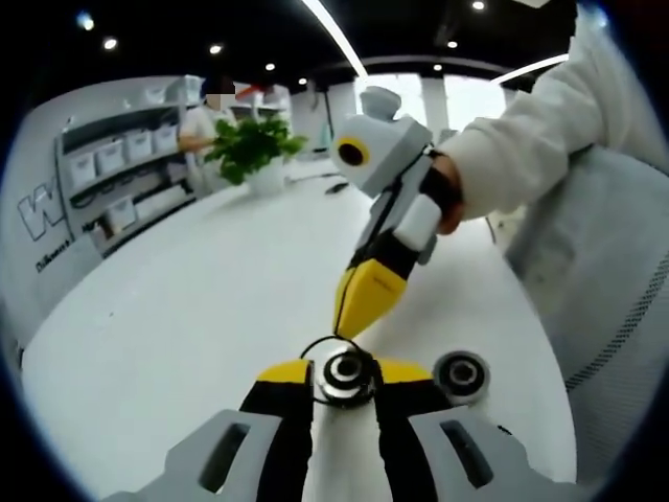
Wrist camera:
<question>How far from the point at column 347, row 377 is the surface at column 267, row 281?</question>
<answer>Just about 17.5 centimetres.</answer>
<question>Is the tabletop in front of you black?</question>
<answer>No, it's white.</answer>
<question>Which is farther from the spot the photo was taken from, the point at column 347, row 377 or the surface at column 178, row 288?</question>
<answer>I'd go with the surface at column 178, row 288.</answer>
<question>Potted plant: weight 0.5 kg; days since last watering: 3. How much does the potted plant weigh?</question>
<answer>0.5 kg</answer>
<question>Does the surface at column 267, row 281 lie farther from the camera than the surface at column 176, row 386? Return a boolean.</question>
<answer>true</answer>
<question>Please estimate how far the surface at column 178, row 288 lies from the surface at column 151, row 248.</question>
<answer>Looks like 36.7 centimetres.</answer>
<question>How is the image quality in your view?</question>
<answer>The image is somewhat soft and blurry, with strong fisheye distortion and dark corners.</answer>
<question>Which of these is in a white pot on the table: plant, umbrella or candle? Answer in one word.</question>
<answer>Plant</answer>
